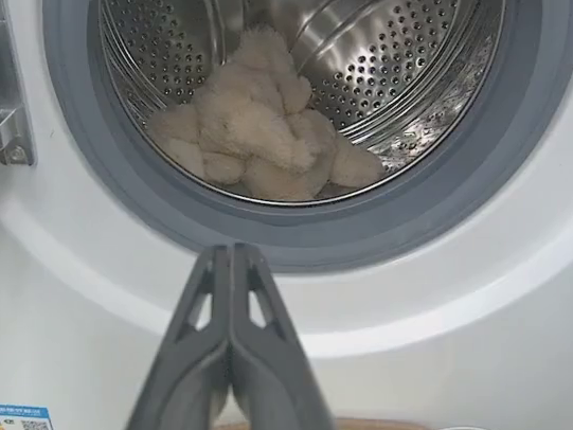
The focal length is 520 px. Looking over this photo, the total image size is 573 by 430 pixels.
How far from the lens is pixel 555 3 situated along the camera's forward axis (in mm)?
318

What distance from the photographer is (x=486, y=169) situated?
0.382 meters

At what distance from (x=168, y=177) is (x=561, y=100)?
0.981 feet

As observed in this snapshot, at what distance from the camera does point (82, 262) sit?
414 mm

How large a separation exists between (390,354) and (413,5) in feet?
1.544

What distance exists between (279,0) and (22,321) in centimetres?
49.1

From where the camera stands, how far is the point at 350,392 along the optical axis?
47.9 cm

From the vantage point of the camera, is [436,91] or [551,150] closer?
[551,150]

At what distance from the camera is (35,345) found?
0.440 m

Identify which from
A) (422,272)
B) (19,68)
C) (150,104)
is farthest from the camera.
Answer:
(150,104)

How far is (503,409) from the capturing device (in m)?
0.500

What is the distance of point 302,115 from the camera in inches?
25.48

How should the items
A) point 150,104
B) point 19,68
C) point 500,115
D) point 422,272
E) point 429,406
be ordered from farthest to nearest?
1. point 150,104
2. point 429,406
3. point 422,272
4. point 500,115
5. point 19,68

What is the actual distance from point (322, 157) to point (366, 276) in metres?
0.248

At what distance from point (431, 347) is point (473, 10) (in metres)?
0.473

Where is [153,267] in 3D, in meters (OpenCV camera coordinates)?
(-0.113, 0.044, 0.423)

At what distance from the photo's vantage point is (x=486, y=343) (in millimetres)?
449

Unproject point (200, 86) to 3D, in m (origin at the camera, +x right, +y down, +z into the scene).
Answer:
(-0.105, -0.153, 0.614)

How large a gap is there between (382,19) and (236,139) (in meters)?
0.275

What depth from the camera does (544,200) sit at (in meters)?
0.397

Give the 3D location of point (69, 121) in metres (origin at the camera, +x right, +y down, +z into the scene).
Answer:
(-0.151, -0.065, 0.349)

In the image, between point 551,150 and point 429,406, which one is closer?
point 551,150

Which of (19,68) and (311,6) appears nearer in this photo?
(19,68)
